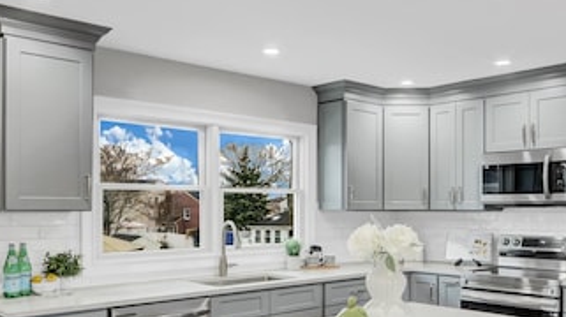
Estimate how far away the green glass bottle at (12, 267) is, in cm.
335.5
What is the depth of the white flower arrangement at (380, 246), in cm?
241.4
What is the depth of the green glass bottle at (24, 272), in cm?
341.2
